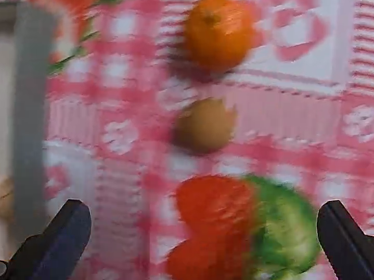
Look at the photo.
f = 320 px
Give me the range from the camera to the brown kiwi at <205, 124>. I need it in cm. The brown kiwi at <205, 124> lies at roughly 14.1 centimetres from the camera.
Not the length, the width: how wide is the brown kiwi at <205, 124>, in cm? The real width of the brown kiwi at <205, 124> is roughly 2.8 centimetres.
